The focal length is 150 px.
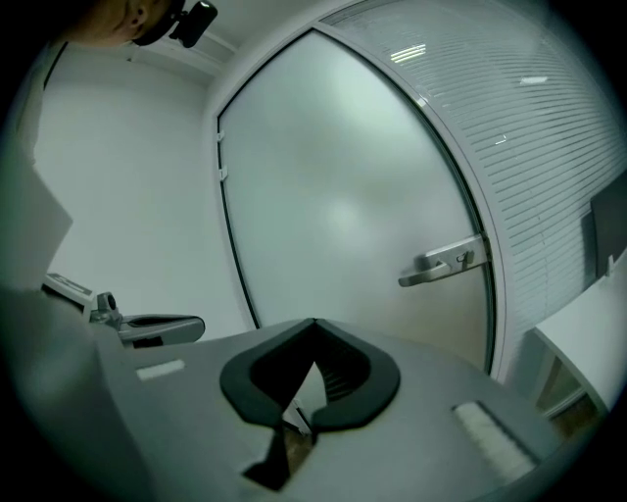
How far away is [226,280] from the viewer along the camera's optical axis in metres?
0.69

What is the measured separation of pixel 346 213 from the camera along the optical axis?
15.49 inches

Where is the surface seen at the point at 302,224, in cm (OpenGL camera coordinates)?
(-4.0, 7.7, -47.0)

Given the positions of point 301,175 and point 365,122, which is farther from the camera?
point 301,175

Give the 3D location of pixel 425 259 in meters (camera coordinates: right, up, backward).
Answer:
(0.255, -0.026, -0.293)

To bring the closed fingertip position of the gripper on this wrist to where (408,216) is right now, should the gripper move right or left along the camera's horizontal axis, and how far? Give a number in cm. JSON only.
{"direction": "right", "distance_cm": 23.0}

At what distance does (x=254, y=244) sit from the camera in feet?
1.98

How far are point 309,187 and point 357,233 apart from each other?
0.688ft

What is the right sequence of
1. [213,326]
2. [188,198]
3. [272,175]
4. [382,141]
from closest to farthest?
[382,141], [272,175], [213,326], [188,198]

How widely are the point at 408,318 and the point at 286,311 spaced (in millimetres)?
418

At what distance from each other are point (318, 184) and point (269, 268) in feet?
1.18

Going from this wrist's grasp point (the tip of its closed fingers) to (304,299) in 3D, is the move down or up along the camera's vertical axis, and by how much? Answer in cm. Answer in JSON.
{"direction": "down", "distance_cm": 12.5}

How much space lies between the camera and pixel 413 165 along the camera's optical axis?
0.960ft

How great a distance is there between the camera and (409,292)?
1.067ft

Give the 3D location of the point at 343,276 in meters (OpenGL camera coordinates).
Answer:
(0.082, -0.083, -0.413)

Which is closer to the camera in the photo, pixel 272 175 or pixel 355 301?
pixel 355 301

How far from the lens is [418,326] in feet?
1.03

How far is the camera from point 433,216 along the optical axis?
0.28m

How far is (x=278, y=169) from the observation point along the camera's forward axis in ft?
1.65

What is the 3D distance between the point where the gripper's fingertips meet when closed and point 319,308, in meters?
0.39

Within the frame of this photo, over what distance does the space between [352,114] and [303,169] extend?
0.762 ft

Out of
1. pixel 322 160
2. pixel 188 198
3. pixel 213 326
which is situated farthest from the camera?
pixel 188 198

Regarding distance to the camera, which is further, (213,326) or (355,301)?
(213,326)

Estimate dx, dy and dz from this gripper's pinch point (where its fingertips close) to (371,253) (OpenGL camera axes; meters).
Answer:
(0.155, 0.039, -0.261)

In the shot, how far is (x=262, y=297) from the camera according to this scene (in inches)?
24.07

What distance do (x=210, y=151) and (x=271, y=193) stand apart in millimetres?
727

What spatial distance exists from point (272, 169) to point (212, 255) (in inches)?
22.86
